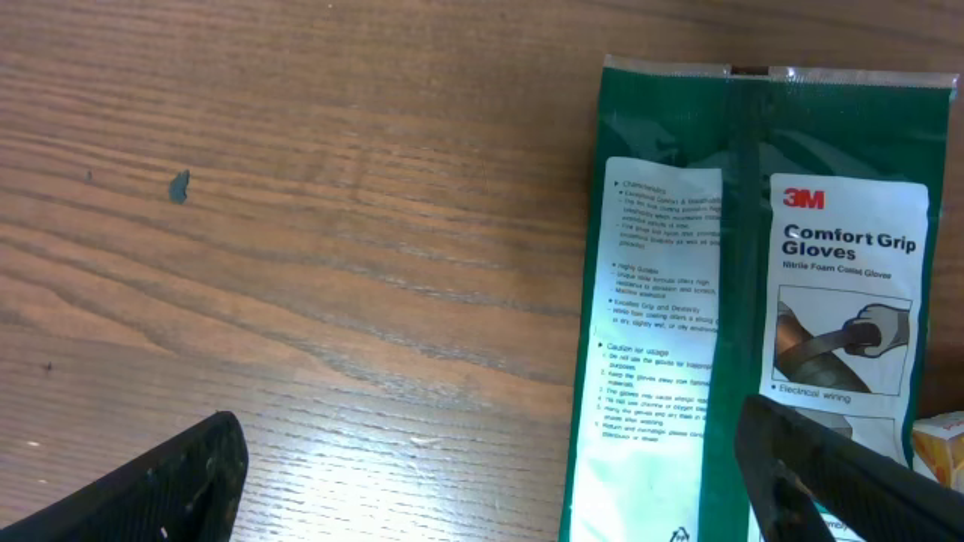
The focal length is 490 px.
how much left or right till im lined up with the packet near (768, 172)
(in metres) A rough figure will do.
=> That's 0.12 m right.
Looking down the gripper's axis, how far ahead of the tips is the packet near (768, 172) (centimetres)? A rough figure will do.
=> 13 cm along the approach axis.
